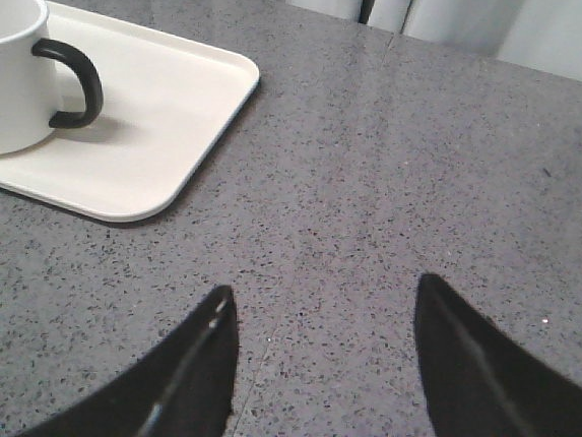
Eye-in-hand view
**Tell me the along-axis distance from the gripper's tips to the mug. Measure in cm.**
Roughly 22.4 centimeters

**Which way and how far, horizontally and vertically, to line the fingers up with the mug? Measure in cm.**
19.2 centimeters left, then 0.6 centimeters up

